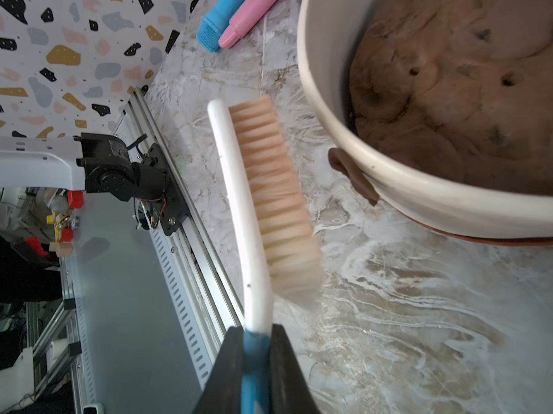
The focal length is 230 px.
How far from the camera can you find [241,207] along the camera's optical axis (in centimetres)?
9.0

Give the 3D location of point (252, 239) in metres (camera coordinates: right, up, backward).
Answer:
(-0.009, -0.011, -0.086)

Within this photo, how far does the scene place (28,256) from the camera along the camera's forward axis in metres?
0.614

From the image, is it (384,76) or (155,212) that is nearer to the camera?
(384,76)

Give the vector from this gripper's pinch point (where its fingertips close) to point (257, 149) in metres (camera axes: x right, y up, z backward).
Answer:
(-0.002, 0.076, -0.016)

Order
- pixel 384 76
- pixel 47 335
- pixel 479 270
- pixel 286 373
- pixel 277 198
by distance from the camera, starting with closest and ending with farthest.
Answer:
pixel 286 373 < pixel 277 198 < pixel 384 76 < pixel 479 270 < pixel 47 335

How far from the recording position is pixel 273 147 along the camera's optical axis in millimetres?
112

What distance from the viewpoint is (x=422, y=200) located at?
0.344 ft

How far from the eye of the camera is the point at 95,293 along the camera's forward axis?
21.72 inches

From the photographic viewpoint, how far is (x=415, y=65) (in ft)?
0.526

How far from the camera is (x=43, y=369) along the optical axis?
2.099 ft

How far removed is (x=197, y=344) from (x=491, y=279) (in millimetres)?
374

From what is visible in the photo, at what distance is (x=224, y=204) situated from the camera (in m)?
0.375

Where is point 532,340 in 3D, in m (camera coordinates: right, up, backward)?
(0.196, -0.096, -0.198)

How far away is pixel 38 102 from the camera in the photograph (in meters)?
0.493

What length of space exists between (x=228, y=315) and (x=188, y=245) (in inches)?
5.63

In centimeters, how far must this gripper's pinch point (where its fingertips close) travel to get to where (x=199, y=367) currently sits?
33.9

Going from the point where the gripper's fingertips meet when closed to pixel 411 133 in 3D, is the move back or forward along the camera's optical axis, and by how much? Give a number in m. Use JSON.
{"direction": "forward", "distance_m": 0.058}

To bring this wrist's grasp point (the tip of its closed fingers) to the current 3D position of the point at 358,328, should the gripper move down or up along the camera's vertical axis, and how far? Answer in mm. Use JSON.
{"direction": "down", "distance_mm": 71}

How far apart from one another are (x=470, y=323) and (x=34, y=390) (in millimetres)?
1029

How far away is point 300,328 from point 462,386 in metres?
0.148

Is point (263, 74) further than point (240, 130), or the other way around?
point (263, 74)

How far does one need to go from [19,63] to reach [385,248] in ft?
2.435

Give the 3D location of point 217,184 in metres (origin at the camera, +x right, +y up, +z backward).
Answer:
(-0.102, 0.037, -0.390)

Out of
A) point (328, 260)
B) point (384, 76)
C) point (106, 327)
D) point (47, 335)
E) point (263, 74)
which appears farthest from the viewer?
point (47, 335)

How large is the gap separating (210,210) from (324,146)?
20.9 centimetres

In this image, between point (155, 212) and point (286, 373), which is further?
point (155, 212)
